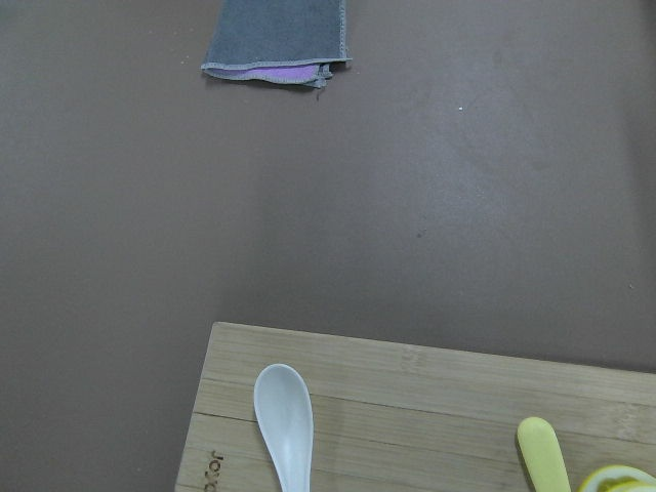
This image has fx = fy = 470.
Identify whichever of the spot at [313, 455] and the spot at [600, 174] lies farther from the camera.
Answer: the spot at [600, 174]
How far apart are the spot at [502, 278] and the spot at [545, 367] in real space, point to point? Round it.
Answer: approx. 7cm
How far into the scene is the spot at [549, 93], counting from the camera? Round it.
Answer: approx. 40cm
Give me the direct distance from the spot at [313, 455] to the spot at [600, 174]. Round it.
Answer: approx. 30cm
